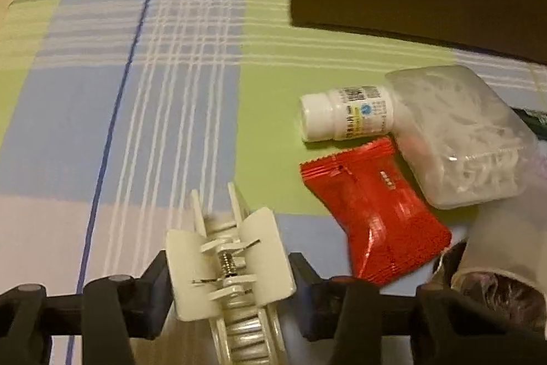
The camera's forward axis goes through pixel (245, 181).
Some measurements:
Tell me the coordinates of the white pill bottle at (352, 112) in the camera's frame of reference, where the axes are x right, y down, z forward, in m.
0.060, -0.024, 0.198

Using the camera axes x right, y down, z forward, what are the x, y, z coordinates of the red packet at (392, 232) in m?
0.069, 0.031, 0.165

